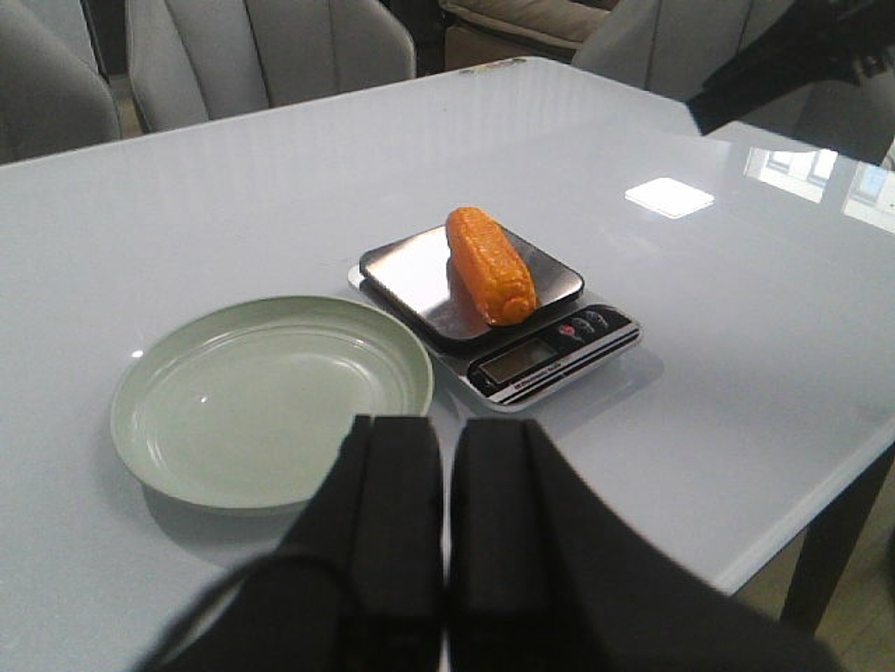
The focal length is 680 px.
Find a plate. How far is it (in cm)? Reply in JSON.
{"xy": [234, 412], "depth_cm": 44.4}
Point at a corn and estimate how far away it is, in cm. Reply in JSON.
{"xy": [485, 259], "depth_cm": 47.3}
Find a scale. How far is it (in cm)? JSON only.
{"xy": [513, 364], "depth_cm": 46.3}
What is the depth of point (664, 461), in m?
0.429
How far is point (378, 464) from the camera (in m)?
0.096
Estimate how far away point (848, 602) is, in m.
1.135
